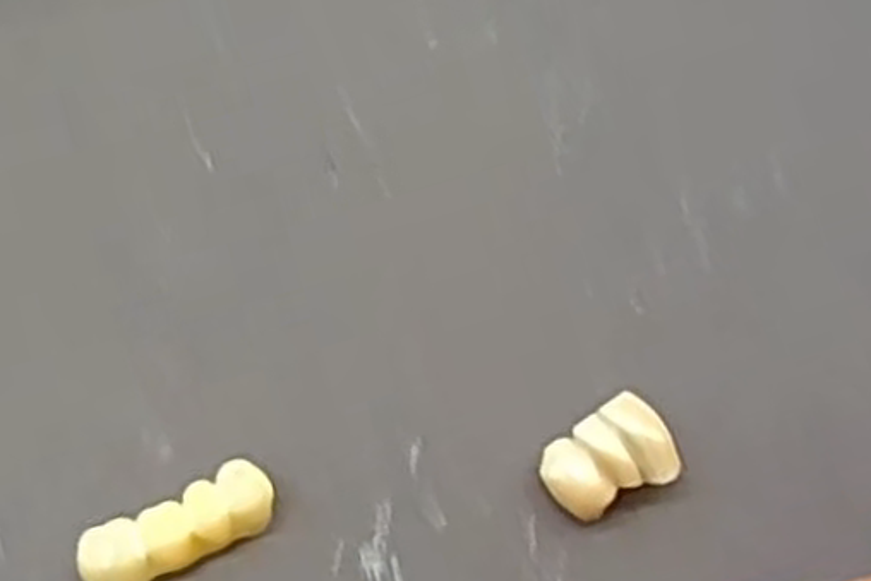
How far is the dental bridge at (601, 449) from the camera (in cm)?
17.9
